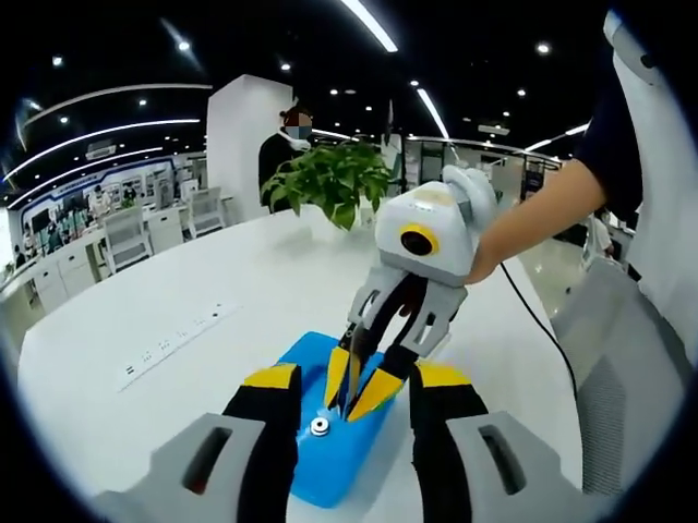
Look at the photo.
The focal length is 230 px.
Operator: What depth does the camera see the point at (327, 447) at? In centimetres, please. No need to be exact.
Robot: 16 centimetres
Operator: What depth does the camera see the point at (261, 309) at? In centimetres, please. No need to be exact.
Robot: 38 centimetres
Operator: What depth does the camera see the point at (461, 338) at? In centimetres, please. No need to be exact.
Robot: 31 centimetres
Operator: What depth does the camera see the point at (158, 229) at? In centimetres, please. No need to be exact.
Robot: 169 centimetres
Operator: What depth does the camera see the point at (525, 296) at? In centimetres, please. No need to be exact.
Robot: 40 centimetres
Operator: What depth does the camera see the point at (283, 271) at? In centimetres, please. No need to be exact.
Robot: 53 centimetres
